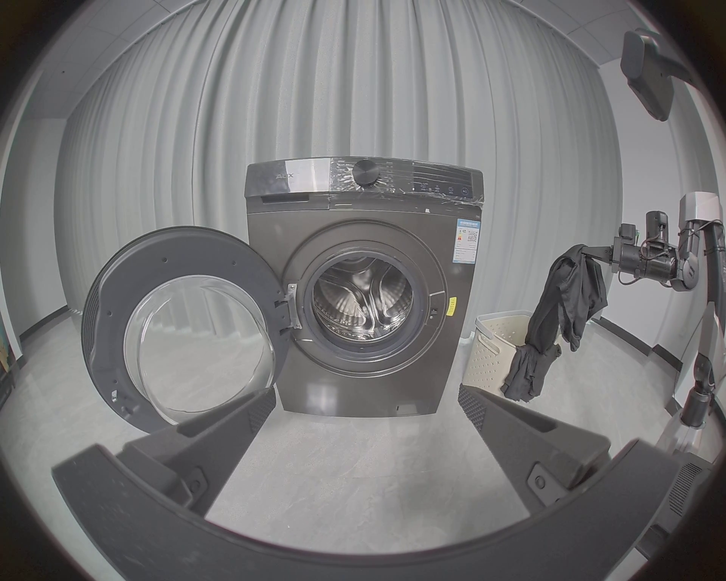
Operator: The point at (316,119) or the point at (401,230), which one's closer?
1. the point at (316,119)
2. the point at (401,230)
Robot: 2
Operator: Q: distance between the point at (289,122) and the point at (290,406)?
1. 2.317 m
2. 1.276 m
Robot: 2
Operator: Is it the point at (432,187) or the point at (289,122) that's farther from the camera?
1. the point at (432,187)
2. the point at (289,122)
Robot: 2
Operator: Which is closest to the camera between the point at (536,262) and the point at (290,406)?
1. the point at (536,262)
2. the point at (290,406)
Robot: 2
